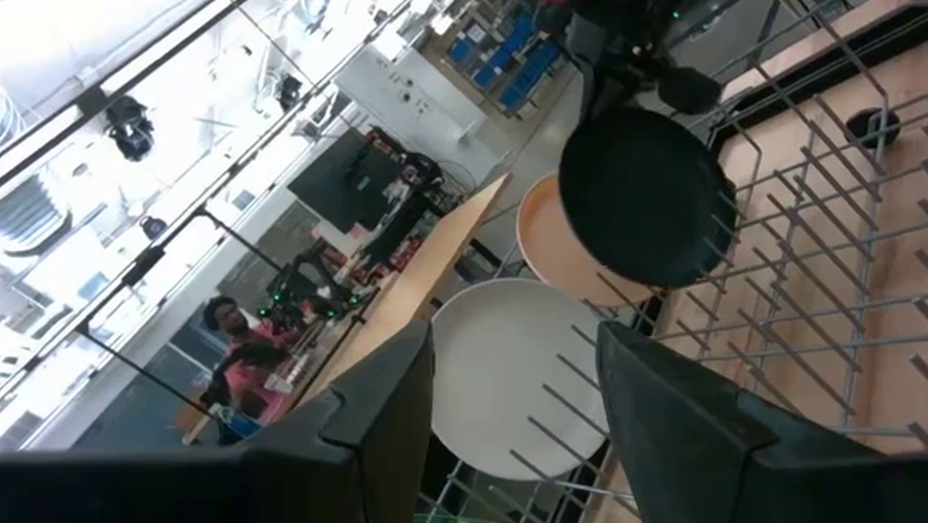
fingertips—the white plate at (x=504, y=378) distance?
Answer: approximately 404 millimetres
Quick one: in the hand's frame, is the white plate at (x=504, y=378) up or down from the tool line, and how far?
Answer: down by 230 millimetres
